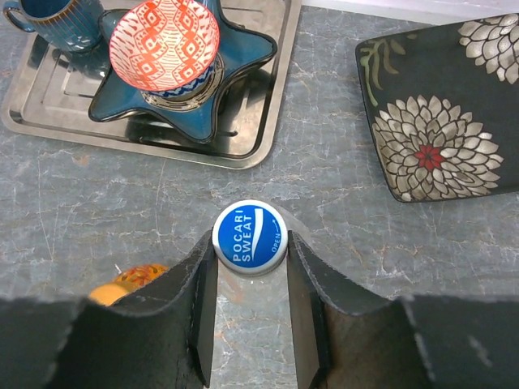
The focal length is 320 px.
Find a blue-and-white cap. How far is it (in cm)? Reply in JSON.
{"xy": [249, 232], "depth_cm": 12.8}
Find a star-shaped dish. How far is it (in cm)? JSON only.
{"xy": [246, 50], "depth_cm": 35.5}
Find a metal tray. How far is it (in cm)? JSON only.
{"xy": [49, 95], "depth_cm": 40.7}
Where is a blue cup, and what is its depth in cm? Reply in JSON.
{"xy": [66, 23], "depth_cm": 36.8}
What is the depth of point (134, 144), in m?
0.371
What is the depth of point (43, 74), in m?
0.415
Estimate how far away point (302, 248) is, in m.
0.121
